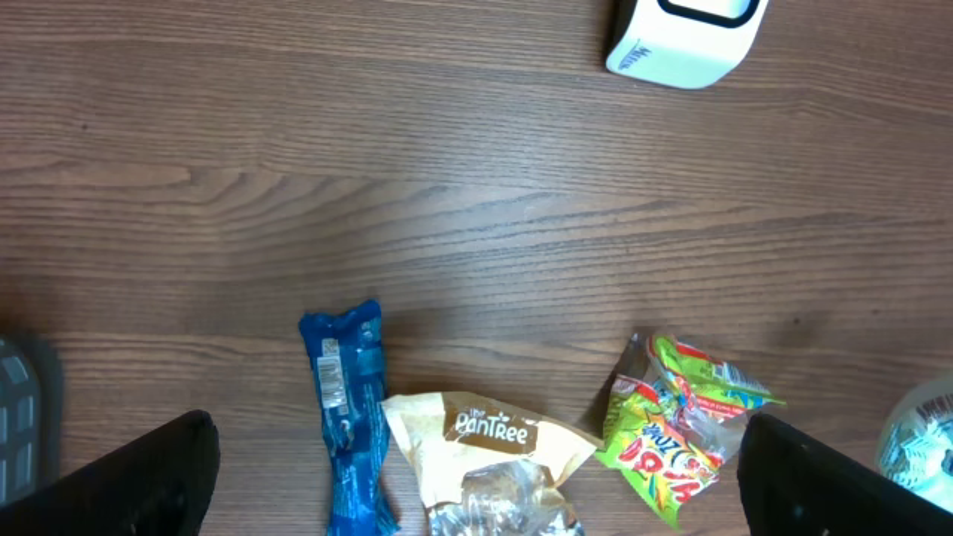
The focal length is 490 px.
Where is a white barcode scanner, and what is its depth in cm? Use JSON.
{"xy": [682, 39], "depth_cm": 32.8}
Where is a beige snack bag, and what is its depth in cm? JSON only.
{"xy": [492, 453], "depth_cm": 34.5}
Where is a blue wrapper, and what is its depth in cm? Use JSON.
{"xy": [343, 337], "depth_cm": 34.7}
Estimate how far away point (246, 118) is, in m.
0.352
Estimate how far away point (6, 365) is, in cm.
29.0
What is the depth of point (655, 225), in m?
0.397
